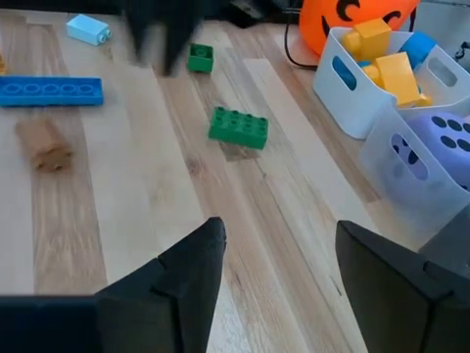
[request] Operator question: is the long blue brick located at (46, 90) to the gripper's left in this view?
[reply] yes
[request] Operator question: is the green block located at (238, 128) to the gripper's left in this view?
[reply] yes
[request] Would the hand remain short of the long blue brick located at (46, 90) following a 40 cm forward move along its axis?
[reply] no
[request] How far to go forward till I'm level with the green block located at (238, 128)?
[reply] approximately 9.8 in
